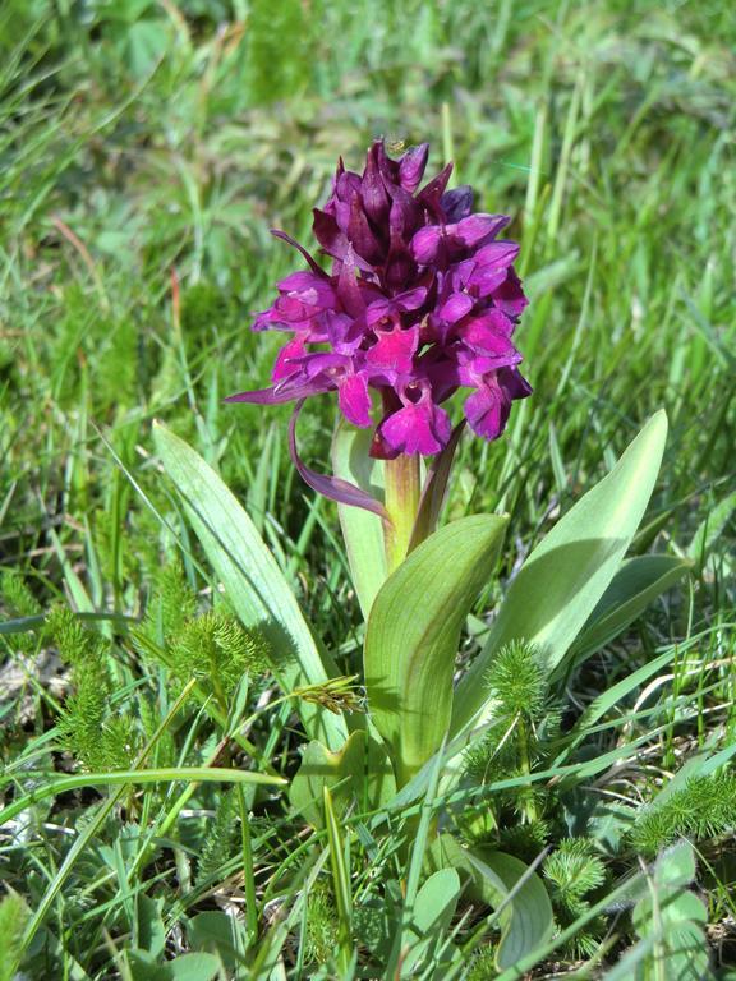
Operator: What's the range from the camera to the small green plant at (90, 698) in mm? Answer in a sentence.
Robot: Seen from the camera, the small green plant at (90, 698) lies at a depth of 302 millimetres.
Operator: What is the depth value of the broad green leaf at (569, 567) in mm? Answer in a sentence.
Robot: The estimated depth of the broad green leaf at (569, 567) from the camera is 308 millimetres.
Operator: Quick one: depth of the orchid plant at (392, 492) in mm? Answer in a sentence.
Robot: The camera depth at the orchid plant at (392, 492) is 310 millimetres.
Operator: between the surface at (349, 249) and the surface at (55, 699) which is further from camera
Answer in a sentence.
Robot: Of the pair the surface at (349, 249) and the surface at (55, 699), the one farther out is the surface at (55, 699).
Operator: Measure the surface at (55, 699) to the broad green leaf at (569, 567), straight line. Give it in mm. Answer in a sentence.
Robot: The estimated distance from the broad green leaf at (569, 567) to the surface at (55, 699) is 124 millimetres.
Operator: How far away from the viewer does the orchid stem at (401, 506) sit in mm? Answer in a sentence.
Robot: Measured from the camera, the orchid stem at (401, 506) is 310 millimetres away.
